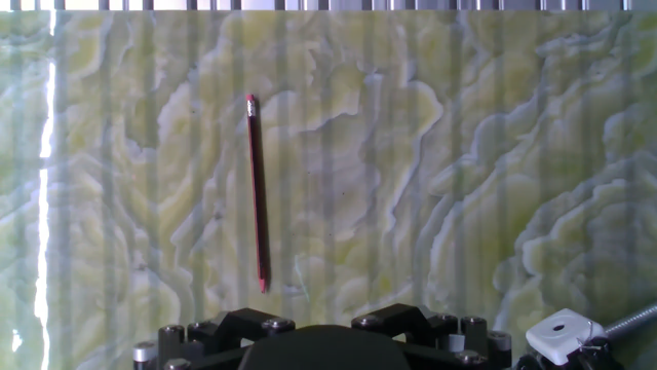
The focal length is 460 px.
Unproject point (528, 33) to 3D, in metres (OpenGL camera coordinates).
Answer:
(0.181, 0.136, -0.430)

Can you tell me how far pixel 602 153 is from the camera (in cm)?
43.1

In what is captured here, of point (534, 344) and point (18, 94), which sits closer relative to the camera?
point (534, 344)

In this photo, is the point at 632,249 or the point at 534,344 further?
the point at 632,249

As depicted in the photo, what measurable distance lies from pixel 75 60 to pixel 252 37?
0.527 feet

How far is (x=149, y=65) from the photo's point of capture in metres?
0.423

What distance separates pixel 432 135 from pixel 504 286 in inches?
6.07

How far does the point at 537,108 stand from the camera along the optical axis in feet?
1.409

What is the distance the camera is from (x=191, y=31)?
0.424 meters

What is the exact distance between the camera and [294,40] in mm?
426

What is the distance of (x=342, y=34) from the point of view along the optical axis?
427 millimetres

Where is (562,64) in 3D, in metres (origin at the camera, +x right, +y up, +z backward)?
(0.213, 0.108, -0.430)

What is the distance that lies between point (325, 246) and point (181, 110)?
181 millimetres

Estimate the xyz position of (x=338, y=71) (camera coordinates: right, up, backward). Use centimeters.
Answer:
(0.6, 10.1, -42.6)

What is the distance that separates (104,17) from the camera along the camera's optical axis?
0.423 metres

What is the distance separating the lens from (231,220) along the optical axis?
0.425 m

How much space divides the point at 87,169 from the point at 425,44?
32.8 cm

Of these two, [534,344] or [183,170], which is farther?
[183,170]

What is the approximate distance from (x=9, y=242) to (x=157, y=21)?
0.788ft

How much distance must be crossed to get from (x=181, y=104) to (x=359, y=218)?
0.194m

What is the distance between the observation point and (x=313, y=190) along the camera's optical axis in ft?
1.398
